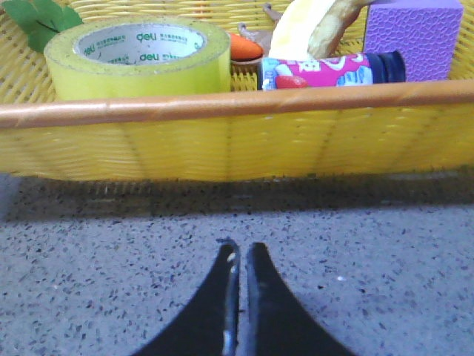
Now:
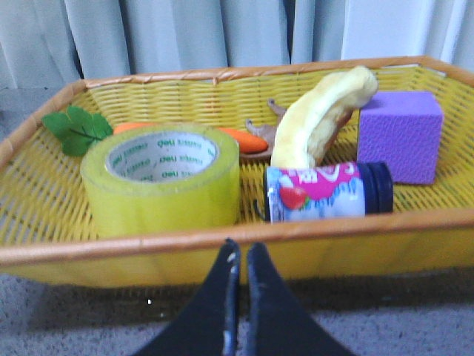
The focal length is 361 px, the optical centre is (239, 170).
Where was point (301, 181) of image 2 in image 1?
[302, 69]
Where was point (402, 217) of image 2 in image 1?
[424, 84]
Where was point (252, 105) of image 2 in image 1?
[246, 11]
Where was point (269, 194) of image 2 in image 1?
[264, 86]
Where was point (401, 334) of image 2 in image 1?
[405, 231]
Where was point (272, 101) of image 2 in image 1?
[268, 6]
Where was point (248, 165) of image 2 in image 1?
[240, 73]
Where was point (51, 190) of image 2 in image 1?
[14, 84]
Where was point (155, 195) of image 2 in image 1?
[131, 75]
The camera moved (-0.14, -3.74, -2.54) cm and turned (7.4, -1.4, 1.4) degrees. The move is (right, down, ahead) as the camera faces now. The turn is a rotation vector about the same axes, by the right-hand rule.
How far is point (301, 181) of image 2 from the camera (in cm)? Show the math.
In image 1: (302, 69)
Lens distortion: small
With the camera's turn undone = (302, 69) rotated by (-7.4, 1.4, -1.4) degrees = (307, 116)
Parallax in y = 116 - 181 = -65 px
Pixels from centre = 116 - 170 = -54 px
Depth = (focal length * move down - pixels from centre * move ahead) / parallax = (361 * (-3.74) - (-54) * (-2.54)) / (-65) = (-1350.14 - 137.16) / (-65) = -1487.3 / (-65) = 22.9 cm
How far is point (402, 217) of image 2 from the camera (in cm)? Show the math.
In image 1: (424, 84)
Lens distortion: small
With the camera's turn undone = (424, 84) rotated by (-7.4, 1.4, -1.4) degrees = (429, 127)
Parallax in y = 127 - 217 = -90 px
Pixels from centre = 127 - 170 = -43 px
Depth = (focal length * move down - pixels from centre * move ahead) / parallax = (361 * (-3.74) - (-43) * (-2.54)) / (-90) = (-1350.14 - 109.22) / (-90) = -1459.36 / (-90) = 16.2 cm
